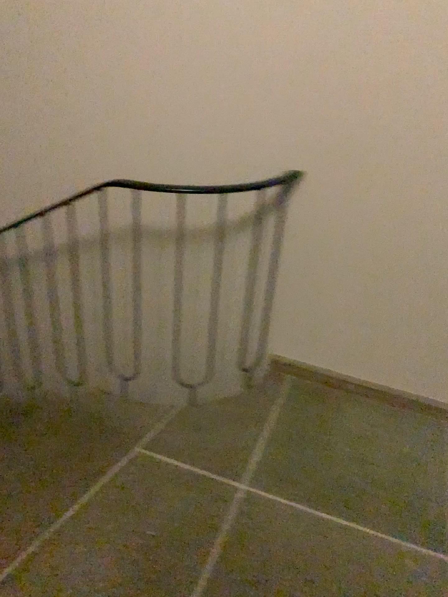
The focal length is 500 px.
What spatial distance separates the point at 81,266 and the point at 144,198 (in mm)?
531

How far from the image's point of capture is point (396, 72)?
1619 mm

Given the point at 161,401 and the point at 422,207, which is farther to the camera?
the point at 161,401

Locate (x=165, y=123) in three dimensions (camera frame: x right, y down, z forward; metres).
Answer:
(-0.23, -0.67, 1.98)

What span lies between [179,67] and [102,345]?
1.43 m

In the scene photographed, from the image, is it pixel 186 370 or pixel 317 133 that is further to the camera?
pixel 186 370

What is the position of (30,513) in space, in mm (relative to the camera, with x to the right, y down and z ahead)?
(-600, 688, 1549)

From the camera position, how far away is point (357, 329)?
208 centimetres

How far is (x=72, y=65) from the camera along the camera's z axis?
2.01 meters

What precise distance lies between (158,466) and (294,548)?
526 millimetres

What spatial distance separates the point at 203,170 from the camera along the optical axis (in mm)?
2012

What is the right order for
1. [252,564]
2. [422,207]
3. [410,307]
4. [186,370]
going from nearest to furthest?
[252,564]
[422,207]
[410,307]
[186,370]

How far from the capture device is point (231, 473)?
68.1 inches

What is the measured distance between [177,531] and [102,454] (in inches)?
16.3

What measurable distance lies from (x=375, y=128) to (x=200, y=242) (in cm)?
85

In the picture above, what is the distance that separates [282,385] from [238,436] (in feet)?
1.29

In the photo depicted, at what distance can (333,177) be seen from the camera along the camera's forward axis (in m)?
1.84

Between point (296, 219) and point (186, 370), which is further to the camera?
point (186, 370)

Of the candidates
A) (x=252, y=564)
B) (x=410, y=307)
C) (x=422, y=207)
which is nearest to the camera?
(x=252, y=564)

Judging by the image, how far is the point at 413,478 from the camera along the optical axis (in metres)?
1.78

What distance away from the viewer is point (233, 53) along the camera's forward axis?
1.77 meters

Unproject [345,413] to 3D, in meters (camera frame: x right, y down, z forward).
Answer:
(0.50, 0.50, 2.05)

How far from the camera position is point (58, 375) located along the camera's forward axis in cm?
276
